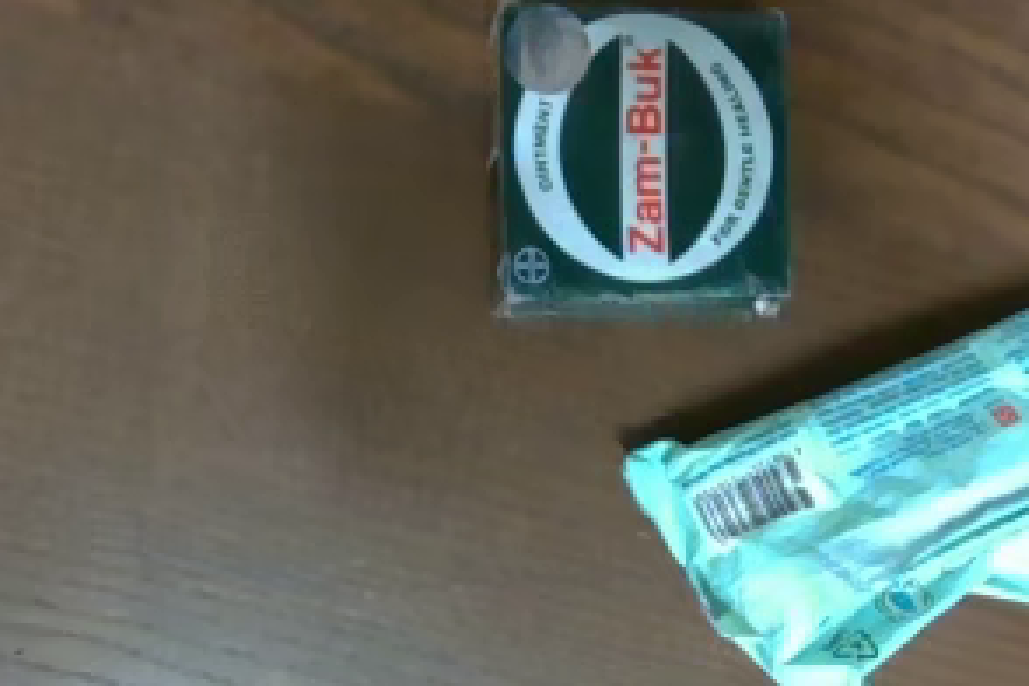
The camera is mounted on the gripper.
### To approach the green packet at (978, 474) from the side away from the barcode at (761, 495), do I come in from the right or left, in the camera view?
right

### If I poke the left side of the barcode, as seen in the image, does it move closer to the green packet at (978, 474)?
yes

